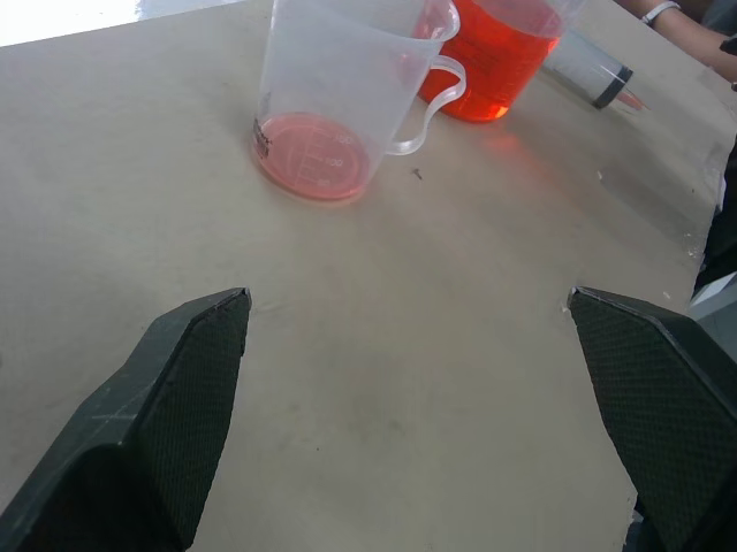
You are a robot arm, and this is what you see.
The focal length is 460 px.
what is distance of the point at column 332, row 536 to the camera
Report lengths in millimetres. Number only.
135
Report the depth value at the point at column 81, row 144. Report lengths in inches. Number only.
6.9
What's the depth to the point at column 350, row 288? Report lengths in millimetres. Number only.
189
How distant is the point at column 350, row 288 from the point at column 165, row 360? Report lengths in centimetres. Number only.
12.5
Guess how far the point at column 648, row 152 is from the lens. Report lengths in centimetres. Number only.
37.7
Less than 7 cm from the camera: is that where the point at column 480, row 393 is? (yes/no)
No
